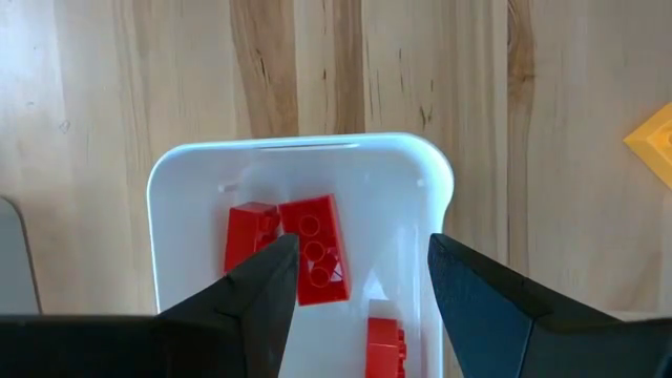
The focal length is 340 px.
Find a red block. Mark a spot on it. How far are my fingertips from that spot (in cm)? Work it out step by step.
Where the fingertips would meet: pixel (370, 251), depth ≈ 11.0 cm
Red block: pixel (309, 215), depth ≈ 20.9 cm
Ahead = object depth − fingertip depth = 20.9 − 11.0 = 9.9 cm
Right of the fingertips ≈ -2.8 cm
Down from the fingertips ≈ -0.5 cm
Straight-line distance = √(ahead² + right² + down²) = √(9.9² + (-2.8)² + (-0.5)²) = 10.3 cm
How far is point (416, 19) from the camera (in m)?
0.215
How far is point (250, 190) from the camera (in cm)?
23.8
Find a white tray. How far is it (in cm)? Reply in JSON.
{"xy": [383, 171], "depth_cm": 22.3}
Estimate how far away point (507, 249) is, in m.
0.221
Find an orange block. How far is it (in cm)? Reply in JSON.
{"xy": [649, 141], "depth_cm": 18.9}
